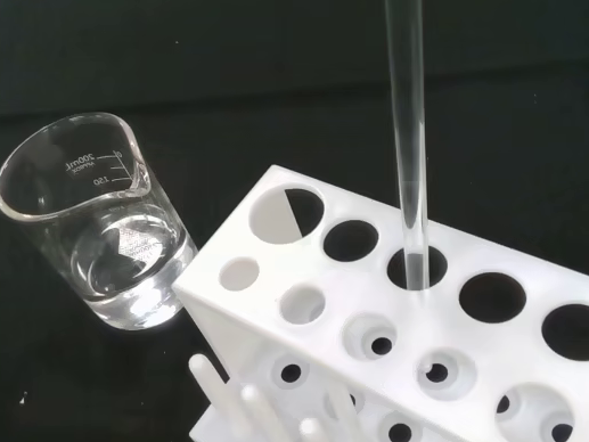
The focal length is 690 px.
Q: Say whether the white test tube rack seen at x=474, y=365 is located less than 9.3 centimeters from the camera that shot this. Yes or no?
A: No
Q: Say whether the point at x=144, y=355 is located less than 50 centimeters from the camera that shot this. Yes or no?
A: Yes
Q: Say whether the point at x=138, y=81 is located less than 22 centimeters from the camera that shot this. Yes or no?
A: No
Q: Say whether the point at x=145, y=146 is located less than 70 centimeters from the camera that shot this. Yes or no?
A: Yes
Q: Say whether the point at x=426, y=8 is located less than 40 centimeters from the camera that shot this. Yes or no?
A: No
